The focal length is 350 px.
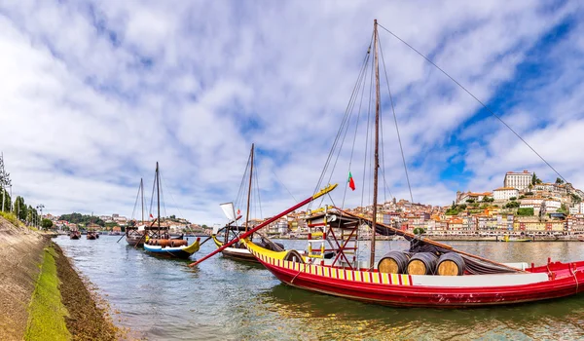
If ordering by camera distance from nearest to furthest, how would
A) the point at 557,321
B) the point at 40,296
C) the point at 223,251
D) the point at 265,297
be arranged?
the point at 40,296 < the point at 557,321 < the point at 265,297 < the point at 223,251

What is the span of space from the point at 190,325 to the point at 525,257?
59073 mm

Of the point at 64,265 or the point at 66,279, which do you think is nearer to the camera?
the point at 66,279

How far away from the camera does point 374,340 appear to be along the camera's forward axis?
38.8 feet

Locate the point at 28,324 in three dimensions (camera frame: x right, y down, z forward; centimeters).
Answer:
(-592, 347, 780)

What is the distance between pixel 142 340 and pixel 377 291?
10.00 meters

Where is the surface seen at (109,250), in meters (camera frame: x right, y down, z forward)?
(-31.62, 13.91, 60.09)

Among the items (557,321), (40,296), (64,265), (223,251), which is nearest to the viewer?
(40,296)

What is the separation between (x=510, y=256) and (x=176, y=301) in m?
57.9

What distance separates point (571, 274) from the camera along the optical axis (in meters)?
17.1

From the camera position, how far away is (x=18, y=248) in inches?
843

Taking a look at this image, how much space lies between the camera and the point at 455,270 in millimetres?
15422

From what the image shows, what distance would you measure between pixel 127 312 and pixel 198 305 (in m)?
3.42

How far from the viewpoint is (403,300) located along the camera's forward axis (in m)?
15.6

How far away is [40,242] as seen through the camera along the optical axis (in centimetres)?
4022

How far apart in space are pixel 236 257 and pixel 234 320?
27.1 meters

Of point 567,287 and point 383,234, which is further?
point 383,234

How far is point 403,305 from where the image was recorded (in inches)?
621

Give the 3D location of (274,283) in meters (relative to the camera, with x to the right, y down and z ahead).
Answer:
(-1.18, 7.77, 23.98)

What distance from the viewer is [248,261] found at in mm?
38500

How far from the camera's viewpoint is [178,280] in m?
25.6

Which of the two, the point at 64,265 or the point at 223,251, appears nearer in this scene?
the point at 64,265

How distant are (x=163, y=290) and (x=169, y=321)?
756 cm
